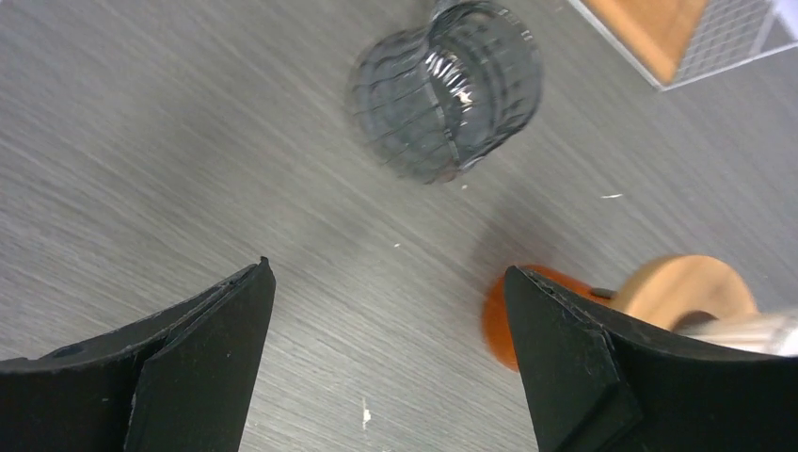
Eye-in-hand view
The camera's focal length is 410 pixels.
Input: Give the depth of the ribbed dripper relative to the camera. Report lengths in centimetres.
Output: 31.0 cm
